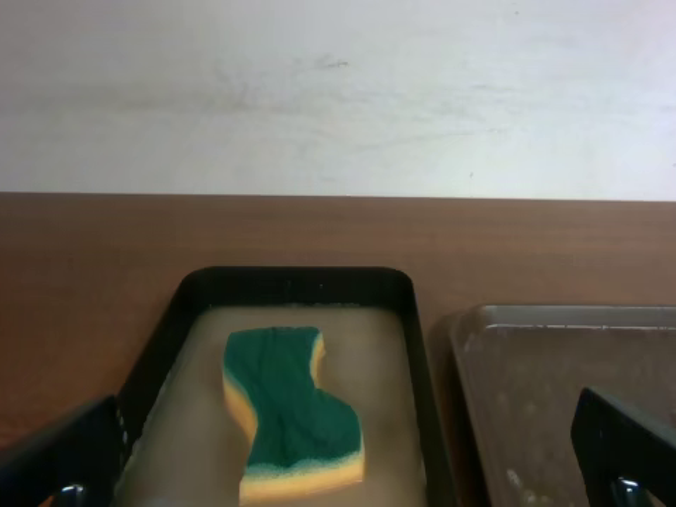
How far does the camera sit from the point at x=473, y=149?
0.586 m
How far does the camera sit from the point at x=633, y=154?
0.578 m
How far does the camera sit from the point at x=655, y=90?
0.539 m
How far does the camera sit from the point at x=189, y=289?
0.380 m
